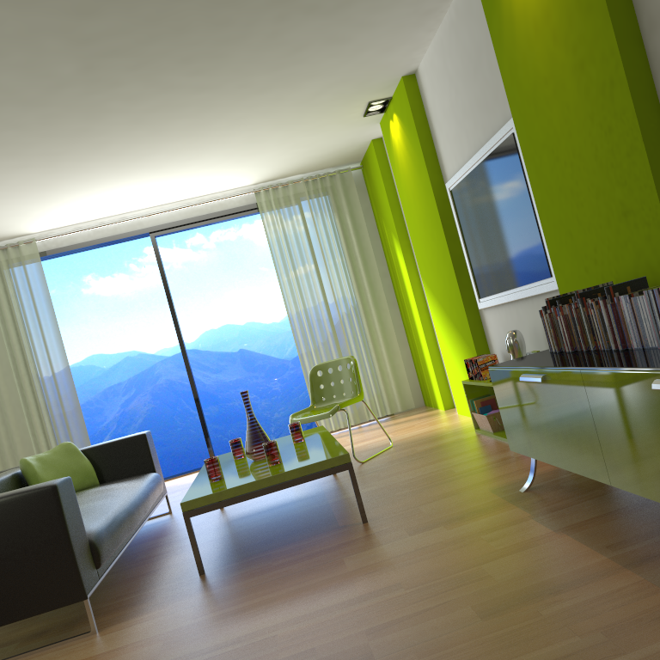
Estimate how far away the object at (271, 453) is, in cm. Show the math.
Edges: (268, 441), (275, 465)
Actual span ≈ 13.2 cm
Span in the image = √((275 - 268)² + (465 - 441)²) = 25 px
Focal length ≈ 760 px
Distance from the camera = focal length × actual span / span in the image = 760 × 13.2 / 25 = 401.3 cm
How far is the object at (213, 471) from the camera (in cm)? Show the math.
Edges: (210, 457), (217, 481)
Actual span ≈ 13.2 cm
Span in the image = √((217 - 210)² + (481 - 457)²) = 25 px
Distance from the camera = focal length × actual span / span in the image = 760 × 13.2 / 25 = 401.3 cm
